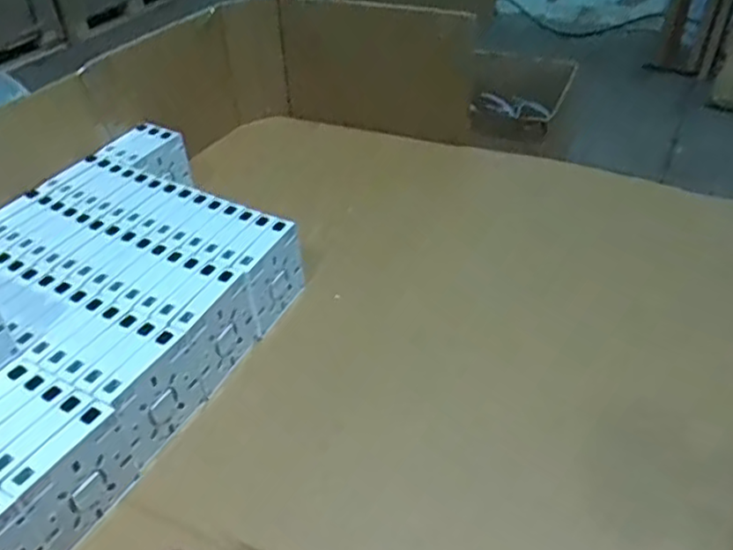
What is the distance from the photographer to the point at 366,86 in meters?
1.049

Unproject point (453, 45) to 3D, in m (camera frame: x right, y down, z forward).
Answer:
(0.115, -0.305, 0.889)

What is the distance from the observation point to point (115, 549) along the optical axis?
19.71 inches

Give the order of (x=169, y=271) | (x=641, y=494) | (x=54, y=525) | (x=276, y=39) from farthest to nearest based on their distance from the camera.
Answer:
1. (x=276, y=39)
2. (x=169, y=271)
3. (x=641, y=494)
4. (x=54, y=525)

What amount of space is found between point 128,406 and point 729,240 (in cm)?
74.9

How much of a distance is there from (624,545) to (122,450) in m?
0.401

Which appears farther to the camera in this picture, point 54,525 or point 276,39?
point 276,39

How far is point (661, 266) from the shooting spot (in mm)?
1014

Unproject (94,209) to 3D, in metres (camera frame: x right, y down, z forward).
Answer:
(-0.285, -0.069, 0.702)

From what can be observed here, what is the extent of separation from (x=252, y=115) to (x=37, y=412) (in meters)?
0.614

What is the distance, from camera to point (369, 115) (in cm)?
111.5

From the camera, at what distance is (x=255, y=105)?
99.5 cm

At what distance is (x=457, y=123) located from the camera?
3.436 ft

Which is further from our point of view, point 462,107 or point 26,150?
point 462,107

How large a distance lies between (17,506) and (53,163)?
43.9 centimetres

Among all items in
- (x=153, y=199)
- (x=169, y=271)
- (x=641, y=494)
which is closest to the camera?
(x=641, y=494)

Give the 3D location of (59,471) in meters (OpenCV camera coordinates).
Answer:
(-0.213, 0.137, 0.465)

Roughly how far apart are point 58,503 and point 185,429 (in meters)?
0.133

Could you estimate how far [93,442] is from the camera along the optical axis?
0.487 meters

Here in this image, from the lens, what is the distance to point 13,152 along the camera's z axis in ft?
2.339

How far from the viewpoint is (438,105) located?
3.390 feet

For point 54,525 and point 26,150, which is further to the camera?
point 26,150

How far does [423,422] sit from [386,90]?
59.0cm
